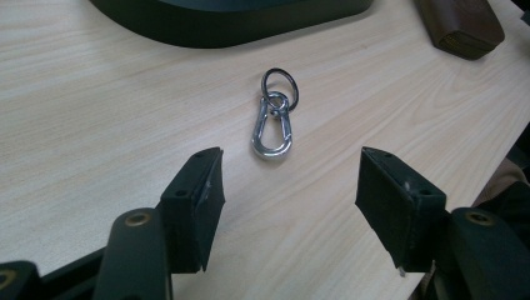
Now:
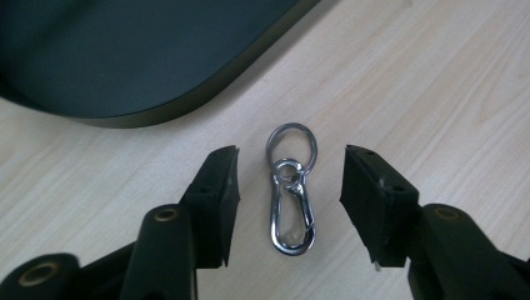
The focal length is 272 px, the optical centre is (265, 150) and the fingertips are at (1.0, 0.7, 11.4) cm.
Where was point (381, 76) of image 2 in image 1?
[346, 76]
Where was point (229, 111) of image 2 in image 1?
[236, 58]
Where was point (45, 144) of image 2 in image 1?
[84, 27]
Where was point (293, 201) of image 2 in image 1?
[274, 124]
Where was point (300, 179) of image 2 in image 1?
[284, 109]
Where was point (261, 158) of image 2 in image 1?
[256, 91]
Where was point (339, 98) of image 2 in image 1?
[317, 77]
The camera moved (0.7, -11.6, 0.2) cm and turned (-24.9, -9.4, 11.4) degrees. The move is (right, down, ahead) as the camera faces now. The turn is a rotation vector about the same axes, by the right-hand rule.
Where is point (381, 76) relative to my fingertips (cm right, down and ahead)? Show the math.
Match in image 1: (346, 76)
Lens distortion: small
Corrected for the turn = (346, 76) rotated by (24.9, 9.4, -11.4) degrees = (393, -120)
Parallax in y = -120 − 76 = -196 px
Pixels from centre = -120 − 150 = -270 px
Depth = (focal length × move down − pixels from centre × move ahead) ÷ parallax = (272 × (-11.6) − (-270) × 0.2) ÷ (-196) = (-3155.2 − (-54)) ÷ (-196) = -3101.2 ÷ (-196) = 15.8 cm
Right of the camera = (x − centre x) × depth ÷ focal length = (381 − 265) × 15.8 ÷ 272 = 6.7 cm
Down from the camera = (y − centre y) × depth ÷ focal length = (76 − 150) × 15.8 ÷ 272 = -4.3 cm
Offset = (right, down, depth) − fingertips = (6.7, -4.3, 15.8) − (1.0, 0.7, 11.4) = (5.7, -5.0, 4.4) cm
Is that point where the fingertips would close? no
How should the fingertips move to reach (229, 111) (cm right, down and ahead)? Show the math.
Match in image 1: (236, 58)
Lens distortion: small
Corrected for the turn = (236, 58) rotated by (24.9, 9.4, -11.4) degrees = (242, -100)
Parallax in y = -100 − 111 = -211 px
Pixels from centre = -100 − 150 = -250 px
Depth = (focal length × move down − pixels from centre × move ahead) ÷ parallax = (272 × (-11.6) − (-250) × 0.2) ÷ (-211) = (-3155.2 − (-50)) ÷ (-211) = -3105.2 ÷ (-211) = 14.7 cm
Right of the camera = (x − centre x) × depth ÷ focal length = (229 − 265) × 14.7 ÷ 272 = -1.9 cm
Down from the camera = (y − centre y) × depth ÷ focal length = (111 − 150) × 14.7 ÷ 272 = -2.1 cm
Offset = (right, down, depth) − fingertips = (-1.9, -2.1, 14.7) − (1.0, 0.7, 11.4) = (-2.9, -2.8, 3.3) cm
Is that point where the fingertips would close? no
